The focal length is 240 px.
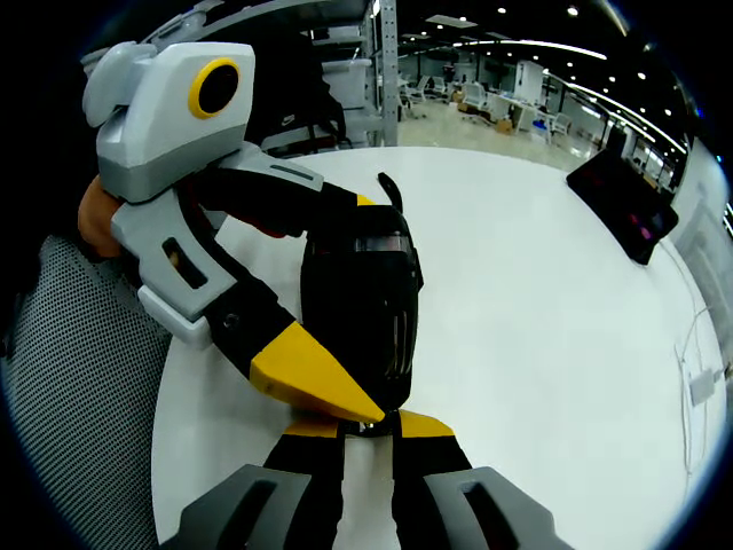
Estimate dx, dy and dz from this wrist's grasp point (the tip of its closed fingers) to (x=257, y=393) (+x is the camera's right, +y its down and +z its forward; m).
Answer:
(-0.074, 0.002, 0.005)

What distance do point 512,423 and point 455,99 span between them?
16.892ft

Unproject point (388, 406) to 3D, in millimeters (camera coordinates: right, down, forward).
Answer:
(9, 53, 103)

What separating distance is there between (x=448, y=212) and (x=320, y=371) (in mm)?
207

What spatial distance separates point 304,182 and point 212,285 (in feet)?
0.307

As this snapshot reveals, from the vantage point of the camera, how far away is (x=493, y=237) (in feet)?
0.661

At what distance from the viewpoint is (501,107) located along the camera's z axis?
2.620m

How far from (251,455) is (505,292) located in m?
0.206

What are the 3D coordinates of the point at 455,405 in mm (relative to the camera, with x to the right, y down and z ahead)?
(50, 66, 122)

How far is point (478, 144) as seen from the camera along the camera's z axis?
2224 millimetres

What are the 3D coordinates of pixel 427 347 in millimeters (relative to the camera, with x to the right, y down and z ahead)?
(37, 35, 145)

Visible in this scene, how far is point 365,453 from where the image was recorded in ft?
0.366

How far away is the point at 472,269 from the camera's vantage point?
179mm

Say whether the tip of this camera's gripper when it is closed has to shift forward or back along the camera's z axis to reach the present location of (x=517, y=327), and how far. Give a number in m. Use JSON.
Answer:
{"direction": "forward", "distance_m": 0.022}

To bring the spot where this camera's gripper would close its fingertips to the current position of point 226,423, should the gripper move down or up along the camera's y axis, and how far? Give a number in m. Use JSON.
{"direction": "down", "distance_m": 0.021}

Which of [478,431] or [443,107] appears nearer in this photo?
[478,431]

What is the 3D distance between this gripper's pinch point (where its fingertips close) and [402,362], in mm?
45

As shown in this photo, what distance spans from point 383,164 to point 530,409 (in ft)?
1.201

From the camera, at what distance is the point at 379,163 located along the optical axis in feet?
1.149

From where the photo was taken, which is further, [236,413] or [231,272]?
[236,413]

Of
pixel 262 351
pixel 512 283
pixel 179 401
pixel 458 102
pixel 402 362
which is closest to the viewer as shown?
pixel 262 351

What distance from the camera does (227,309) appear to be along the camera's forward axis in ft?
0.241

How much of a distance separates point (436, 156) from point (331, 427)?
0.414 meters

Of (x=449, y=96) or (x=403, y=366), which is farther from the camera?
(x=449, y=96)

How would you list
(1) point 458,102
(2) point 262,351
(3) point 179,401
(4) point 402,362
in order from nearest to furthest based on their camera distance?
(2) point 262,351 → (4) point 402,362 → (3) point 179,401 → (1) point 458,102

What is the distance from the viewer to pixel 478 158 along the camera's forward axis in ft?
1.150

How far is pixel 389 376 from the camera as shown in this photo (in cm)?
9.7
